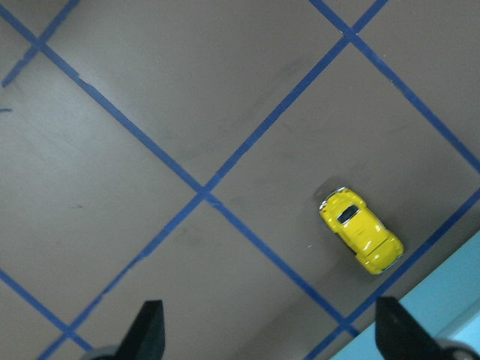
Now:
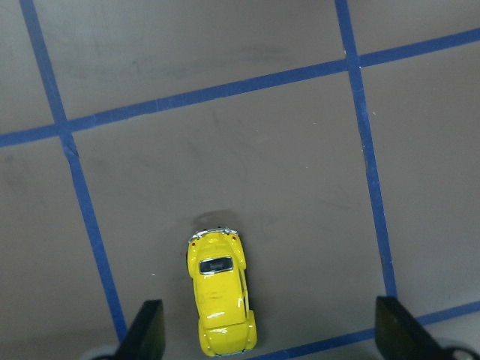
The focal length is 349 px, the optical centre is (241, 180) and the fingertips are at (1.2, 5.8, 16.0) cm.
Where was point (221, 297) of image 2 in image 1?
[364, 230]
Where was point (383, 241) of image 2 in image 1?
[445, 132]
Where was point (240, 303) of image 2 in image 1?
[378, 227]
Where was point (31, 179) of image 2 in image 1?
[204, 234]
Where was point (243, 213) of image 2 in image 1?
[342, 172]
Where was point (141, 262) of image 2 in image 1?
[297, 243]
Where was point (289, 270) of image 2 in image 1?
[394, 189]
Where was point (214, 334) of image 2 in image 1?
[374, 256]
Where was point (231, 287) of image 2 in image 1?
[366, 220]
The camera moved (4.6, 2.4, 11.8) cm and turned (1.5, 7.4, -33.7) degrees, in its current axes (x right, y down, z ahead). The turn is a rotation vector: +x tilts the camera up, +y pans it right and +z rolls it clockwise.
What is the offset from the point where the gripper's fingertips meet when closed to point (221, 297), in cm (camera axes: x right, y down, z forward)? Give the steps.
Match in image 1: (364, 230)
Lens distortion: small
With the camera's turn undone = (364, 230) rotated by (-1.5, -7.4, 33.7) degrees = (269, 283)
Shift in x = 269 - 221 = 48 px
Pixels from centre = 269 - 241 = 28 px
Depth = (focal length · move right - pixels from centre · move ahead) / shift = (349 · 4.6 - 28 · 11.8) / 48 = (1605.4 - 330.4) / 48 = 1275 / 48 = 26.6 cm
Right of the camera = (x - centre x) · depth / focal length = (221 - 241) · 26.6 / 349 = -1.5 cm
Down from the camera = (y - centre y) · depth / focal length = (297 - 180) · 26.6 / 349 = 8.9 cm
From the fingertips = (right, down, depth) - fingertips = (-1.5, 8.9, 26.6) - (1.2, 5.8, 16.0) = (-2.7, 3.1, 10.6) cm
Would the fingertips close on that exact spot? no
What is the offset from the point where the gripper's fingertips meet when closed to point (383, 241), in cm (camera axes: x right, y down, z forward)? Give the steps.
Match in image 1: (445, 132)
Lens distortion: small
With the camera's turn undone = (445, 132) rotated by (-1.5, -7.4, 33.7) degrees = (381, 245)
Shift in y = 245 - 241 = 4 px, too small to triangulate
Depth by eye ≈ 30.6 cm
Right of the camera = (x - centre x) · depth / focal length = (383 - 241) · 30.6 / 349 = 12.5 cm
Down from the camera = (y - centre y) · depth / focal length = (241 - 180) · 30.6 / 349 = 5.3 cm
From the fingertips = (right, down, depth) - fingertips = (12.5, 5.3, 30.6) - (1.2, 5.8, 16.0) = (11.3, -0.5, 14.6) cm
Would the fingertips close on that exact spot? no
